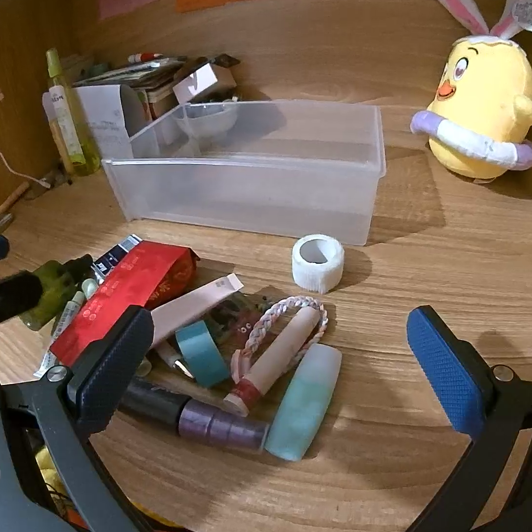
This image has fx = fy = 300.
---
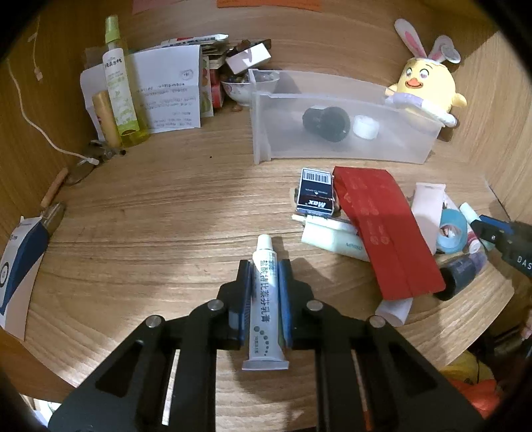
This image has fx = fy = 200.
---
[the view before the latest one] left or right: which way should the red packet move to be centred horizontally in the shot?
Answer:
Right
